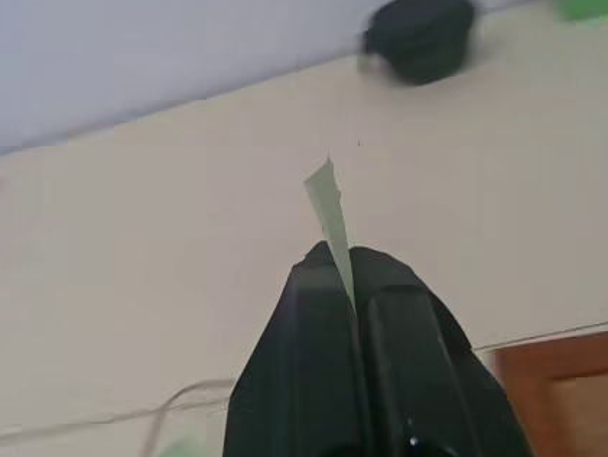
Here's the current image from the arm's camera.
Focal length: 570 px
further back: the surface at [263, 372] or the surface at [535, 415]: surface at [535, 415]
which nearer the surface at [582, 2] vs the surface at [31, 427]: surface at [31, 427]
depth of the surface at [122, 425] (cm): 27.9
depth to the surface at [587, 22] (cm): 48.0
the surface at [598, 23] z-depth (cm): 47.1
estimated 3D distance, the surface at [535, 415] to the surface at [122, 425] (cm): 19.0
